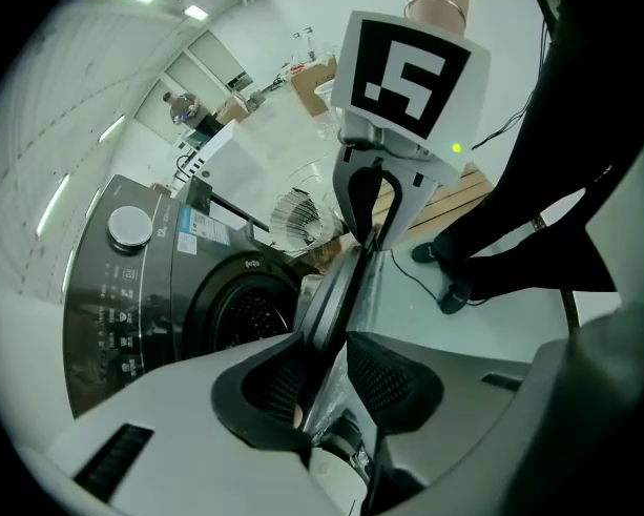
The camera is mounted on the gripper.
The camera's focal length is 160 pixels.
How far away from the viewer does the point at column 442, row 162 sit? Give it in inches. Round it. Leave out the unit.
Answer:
4
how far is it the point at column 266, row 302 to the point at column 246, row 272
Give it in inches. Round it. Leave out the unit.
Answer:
7
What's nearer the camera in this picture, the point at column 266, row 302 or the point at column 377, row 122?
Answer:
point at column 377, row 122
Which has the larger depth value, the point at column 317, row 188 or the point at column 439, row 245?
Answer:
point at column 317, row 188
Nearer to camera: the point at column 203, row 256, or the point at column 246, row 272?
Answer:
point at column 203, row 256
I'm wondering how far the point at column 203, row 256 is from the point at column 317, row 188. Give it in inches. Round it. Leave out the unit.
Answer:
55
